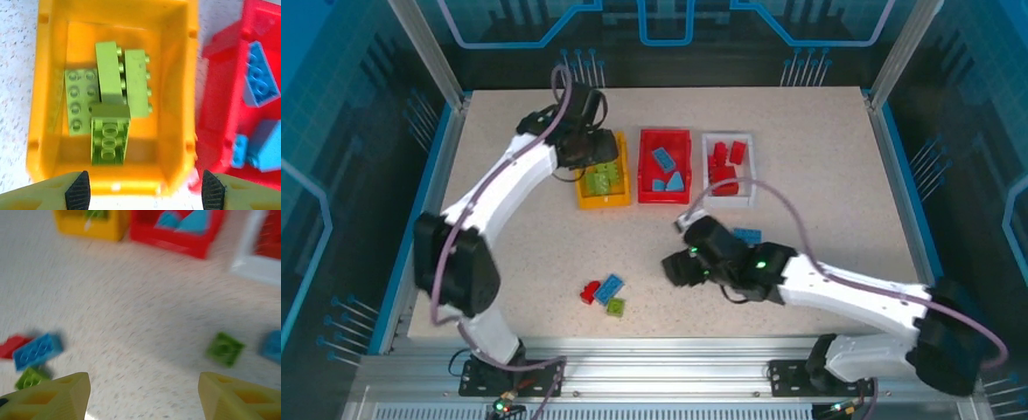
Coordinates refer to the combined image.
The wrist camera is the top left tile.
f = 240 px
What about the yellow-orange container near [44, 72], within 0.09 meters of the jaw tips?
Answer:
no
